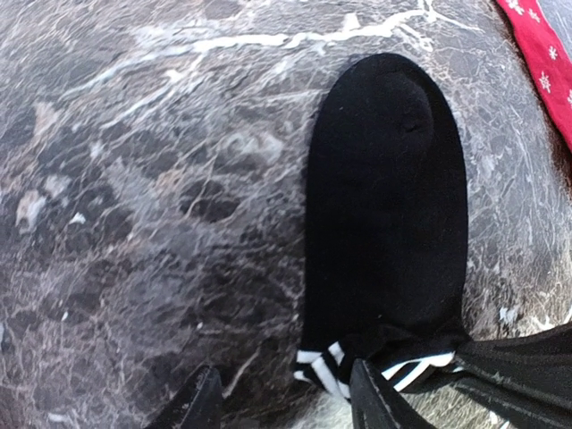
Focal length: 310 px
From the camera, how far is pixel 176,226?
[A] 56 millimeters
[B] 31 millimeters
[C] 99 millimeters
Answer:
[C]
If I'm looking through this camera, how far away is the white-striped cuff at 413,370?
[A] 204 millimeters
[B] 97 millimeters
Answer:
[B]
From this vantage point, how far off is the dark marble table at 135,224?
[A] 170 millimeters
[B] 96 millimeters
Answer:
[B]
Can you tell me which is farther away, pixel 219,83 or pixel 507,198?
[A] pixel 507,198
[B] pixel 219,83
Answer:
[A]
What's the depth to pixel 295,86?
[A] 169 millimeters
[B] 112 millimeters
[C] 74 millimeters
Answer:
[B]
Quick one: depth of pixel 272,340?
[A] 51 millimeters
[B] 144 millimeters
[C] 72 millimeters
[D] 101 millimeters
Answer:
[D]
